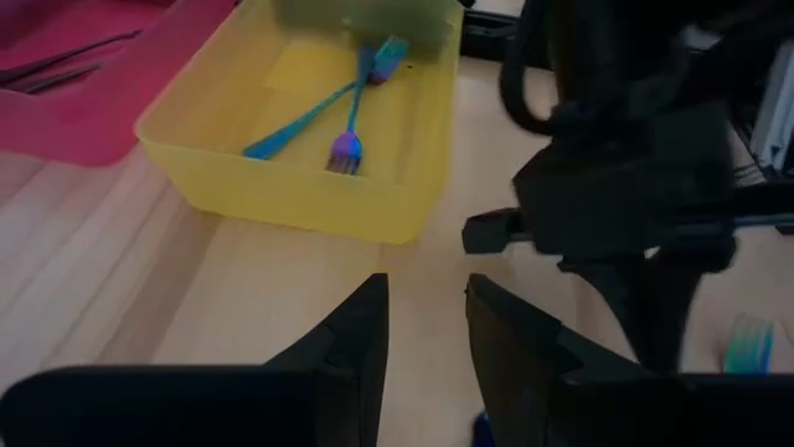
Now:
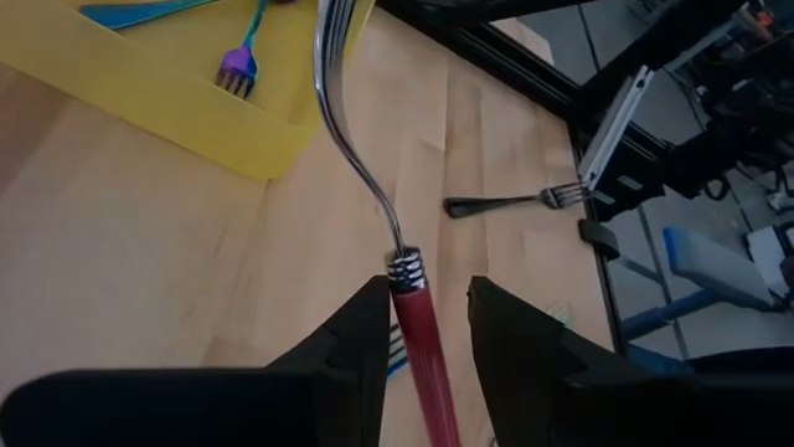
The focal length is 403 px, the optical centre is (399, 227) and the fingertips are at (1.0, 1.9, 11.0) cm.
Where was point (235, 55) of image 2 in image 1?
[341, 139]
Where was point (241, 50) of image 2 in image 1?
[346, 134]
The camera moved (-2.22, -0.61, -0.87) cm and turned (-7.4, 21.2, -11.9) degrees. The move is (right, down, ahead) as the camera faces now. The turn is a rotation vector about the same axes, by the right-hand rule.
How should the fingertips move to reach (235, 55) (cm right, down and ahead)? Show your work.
Same point in image 1: (341, 139)
Lens distortion: small
Without the rotation = (341, 139) rotated by (7.4, -21.2, 11.9) degrees = (197, 38)
Parallax in x = 197 - 235 = -38 px
Pixels from centre = 197 - 399 = -202 px
Depth = (focal length * move right - pixels from centre * move ahead) / parallax = (403 * (-2.22) - (-202) * (-0.87)) / (-38) = (-894.66 - 175.74) / (-38) = -1070.4 / (-38) = 28.2 cm
Right of the camera ~ -11.6 cm
Down from the camera ~ -12.2 cm
From the fingertips = (right, down, depth) - fingertips = (-11.6, -12.2, 28.2) - (1.0, 1.9, 11.0) = (-12.6, -14.1, 17.2) cm
Between the fingers? no
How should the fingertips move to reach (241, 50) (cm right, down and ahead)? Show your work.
Same point in image 1: (346, 134)
Lens distortion: small
Without the rotation = (346, 134) rotated by (7.4, -21.2, 11.9) degrees = (205, 34)
Parallax in x = 205 - 241 = -36 px
Pixels from centre = 205 - 399 = -194 px
Depth = (focal length * move right - pixels from centre * move ahead) / parallax = (403 * (-2.22) - (-194) * (-0.87)) / (-36) = (-894.66 - 168.78) / (-36) = -1063.44 / (-36) = 29.5 cm
Right of the camera ~ -11.7 cm
Down from the camera ~ -13.0 cm
From the fingertips = (right, down, depth) - fingertips = (-11.7, -13.0, 29.5) - (1.0, 1.9, 11.0) = (-12.7, -14.9, 18.5) cm
Between the fingers? no
